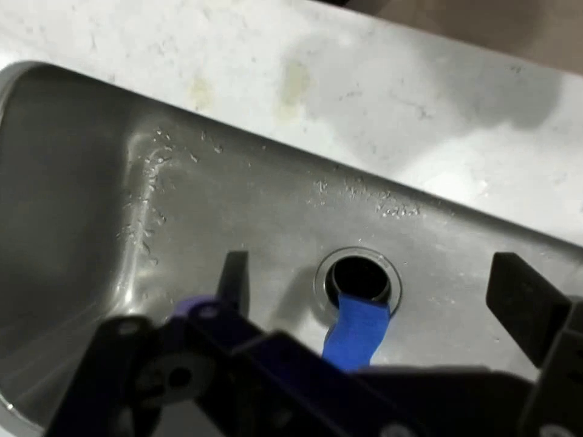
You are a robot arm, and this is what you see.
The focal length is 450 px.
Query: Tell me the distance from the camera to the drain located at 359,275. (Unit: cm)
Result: 59.4 cm.
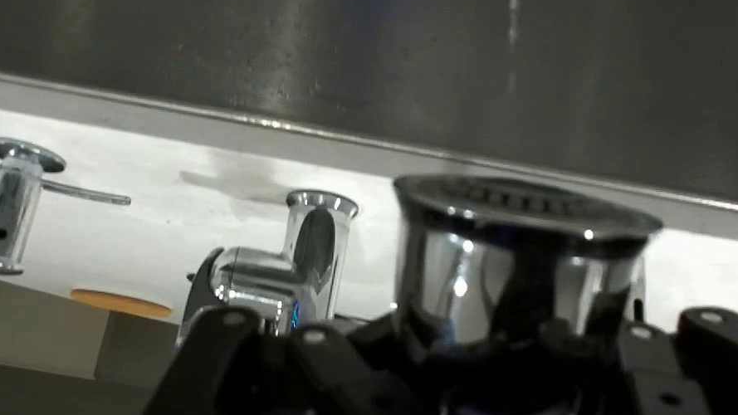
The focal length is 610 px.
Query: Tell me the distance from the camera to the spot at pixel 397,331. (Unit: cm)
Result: 12.4 cm.
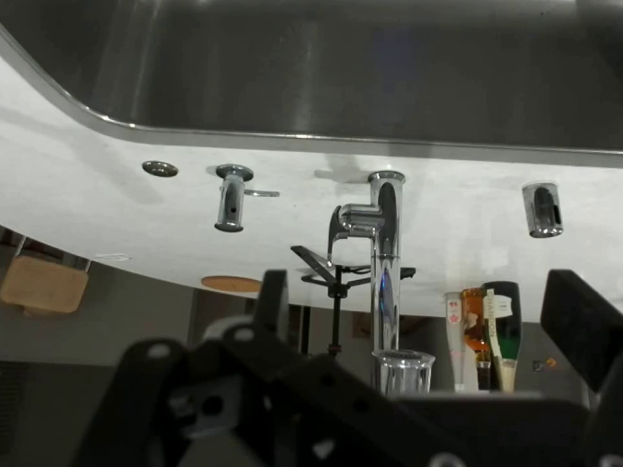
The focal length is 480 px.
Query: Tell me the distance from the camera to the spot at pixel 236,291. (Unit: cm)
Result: 148.2 cm.
